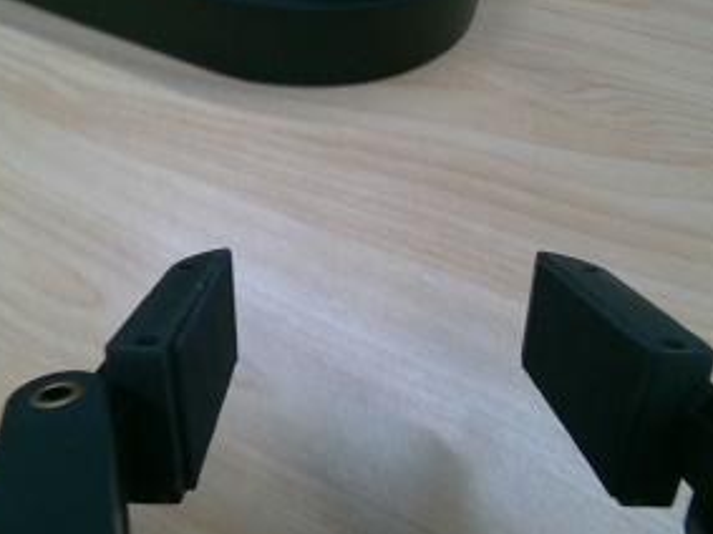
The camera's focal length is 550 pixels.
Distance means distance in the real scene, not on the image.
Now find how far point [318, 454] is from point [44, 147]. 5.0 in
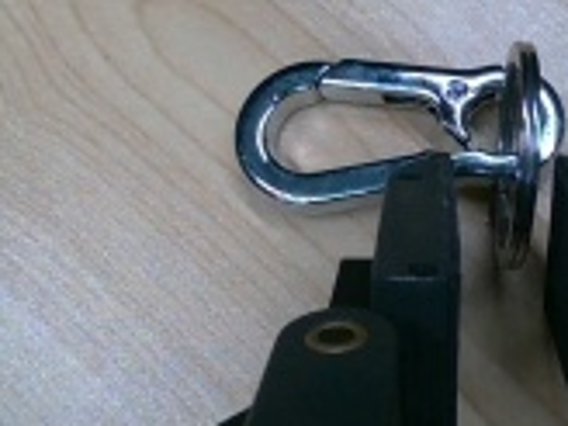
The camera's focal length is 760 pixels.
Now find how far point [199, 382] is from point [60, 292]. 1.0 in
